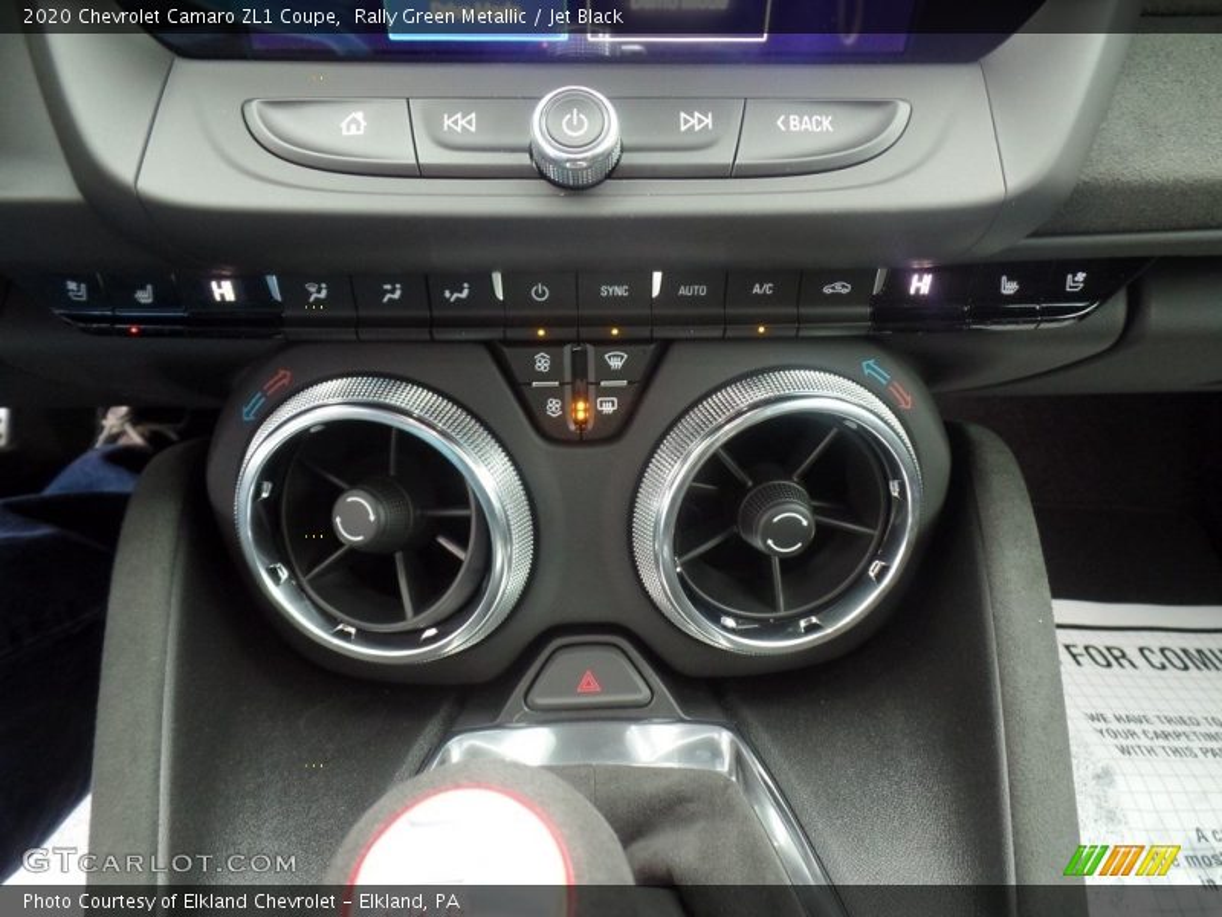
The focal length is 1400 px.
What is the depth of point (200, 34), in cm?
37.4
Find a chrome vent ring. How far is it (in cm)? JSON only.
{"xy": [414, 547], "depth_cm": 45.8}
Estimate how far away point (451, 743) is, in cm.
47.0
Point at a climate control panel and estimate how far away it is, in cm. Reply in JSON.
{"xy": [587, 298], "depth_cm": 41.3}
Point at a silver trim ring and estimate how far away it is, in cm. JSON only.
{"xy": [451, 447], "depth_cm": 42.9}
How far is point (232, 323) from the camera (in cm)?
42.2
